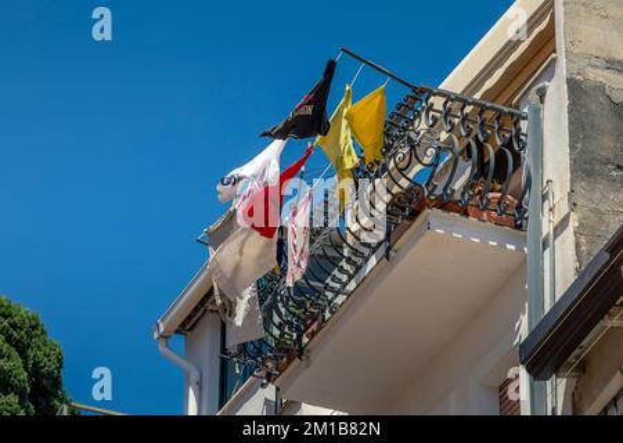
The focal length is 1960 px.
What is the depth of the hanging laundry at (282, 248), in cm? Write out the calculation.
Edges: (282, 226), (282, 271)
Actual size ≈ 37.9 cm
Size in the image = 271 - 226 = 45 px
Depth = focal length × actual size / size in the image = 1960 × 37.9 / 45 = 1650.8 cm
